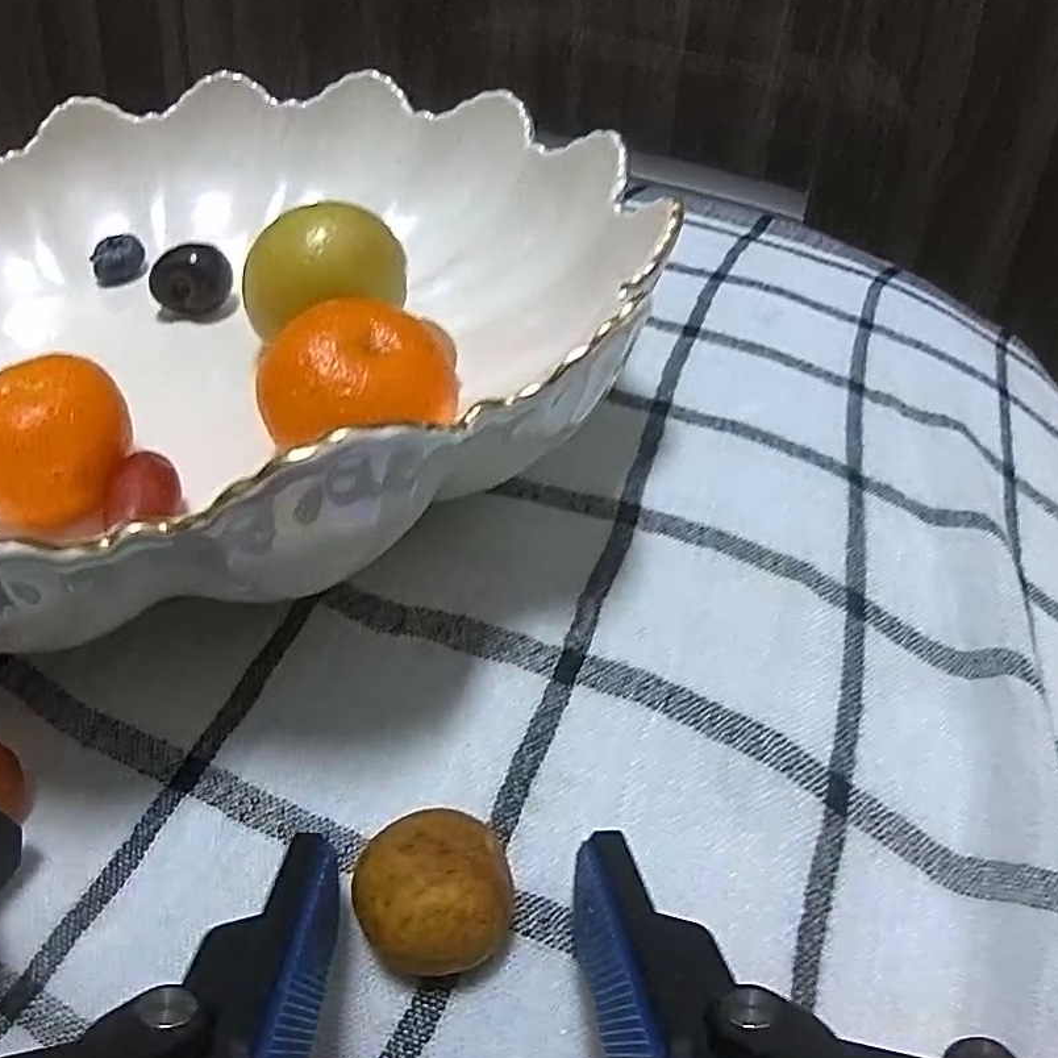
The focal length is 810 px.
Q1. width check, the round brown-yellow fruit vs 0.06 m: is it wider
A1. Nope

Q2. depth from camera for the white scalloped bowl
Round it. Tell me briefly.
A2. Looking through the camera, the white scalloped bowl is about 0.12 m away.

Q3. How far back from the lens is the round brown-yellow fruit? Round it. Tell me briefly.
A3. The z-distance from the camera to the round brown-yellow fruit is 0.11 m.

